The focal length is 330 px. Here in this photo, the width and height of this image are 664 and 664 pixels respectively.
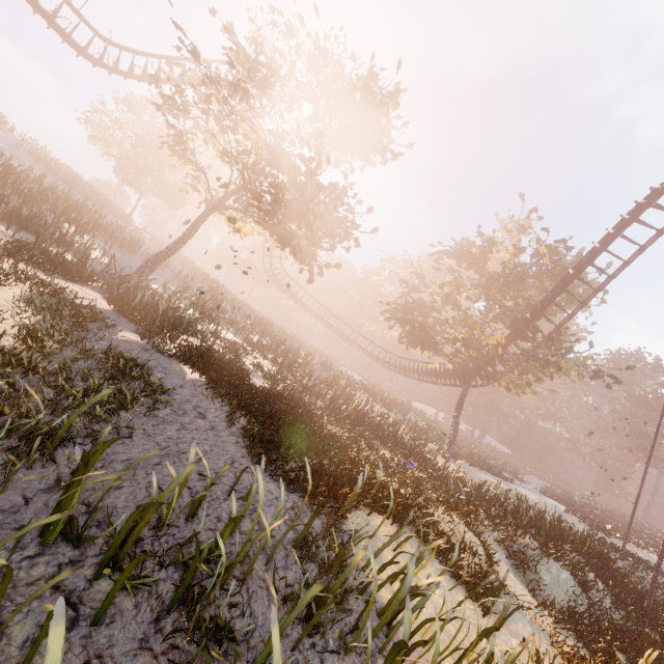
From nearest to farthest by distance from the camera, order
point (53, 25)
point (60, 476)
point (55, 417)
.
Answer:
point (60, 476) < point (55, 417) < point (53, 25)

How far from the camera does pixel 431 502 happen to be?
35.6 ft

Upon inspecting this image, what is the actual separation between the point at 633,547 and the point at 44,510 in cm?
3800

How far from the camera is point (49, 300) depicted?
8.40m

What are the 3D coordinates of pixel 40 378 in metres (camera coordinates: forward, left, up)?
(5.00, 4.38, -0.70)

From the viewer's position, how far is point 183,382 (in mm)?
8742

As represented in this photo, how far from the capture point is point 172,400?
7.23m

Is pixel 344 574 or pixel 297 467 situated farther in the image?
pixel 297 467

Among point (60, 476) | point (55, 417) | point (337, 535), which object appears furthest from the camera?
point (337, 535)

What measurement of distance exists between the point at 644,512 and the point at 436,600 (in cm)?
7552

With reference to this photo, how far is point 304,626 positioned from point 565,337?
27.8m

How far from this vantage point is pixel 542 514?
1714 cm

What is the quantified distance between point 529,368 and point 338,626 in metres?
24.7

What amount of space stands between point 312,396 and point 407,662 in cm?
1448

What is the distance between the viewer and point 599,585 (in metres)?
12.5

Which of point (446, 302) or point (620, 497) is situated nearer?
point (446, 302)

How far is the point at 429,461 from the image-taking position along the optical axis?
19.3 m

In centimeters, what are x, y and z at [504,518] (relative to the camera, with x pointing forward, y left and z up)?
(1329, -691, -745)

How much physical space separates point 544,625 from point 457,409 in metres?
18.8

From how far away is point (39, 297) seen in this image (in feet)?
25.8

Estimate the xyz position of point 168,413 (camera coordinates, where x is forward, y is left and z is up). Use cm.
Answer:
(655, 323, -161)

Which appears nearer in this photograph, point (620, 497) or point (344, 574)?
point (344, 574)

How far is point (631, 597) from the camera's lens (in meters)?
14.1
